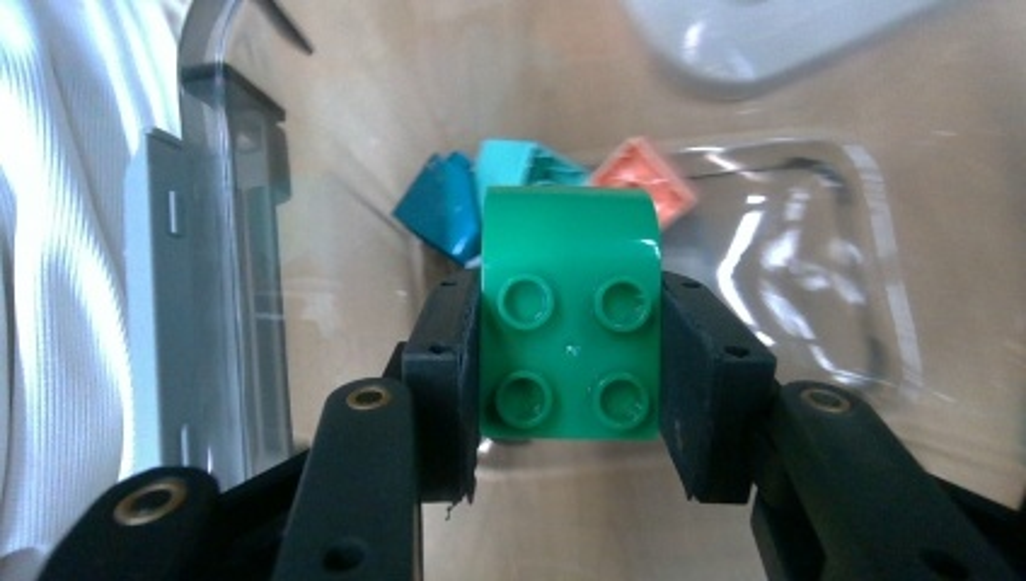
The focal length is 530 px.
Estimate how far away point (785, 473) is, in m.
0.069
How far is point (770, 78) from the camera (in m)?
0.231
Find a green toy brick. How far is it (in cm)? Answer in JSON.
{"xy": [572, 272], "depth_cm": 10.1}
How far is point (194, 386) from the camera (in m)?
0.113
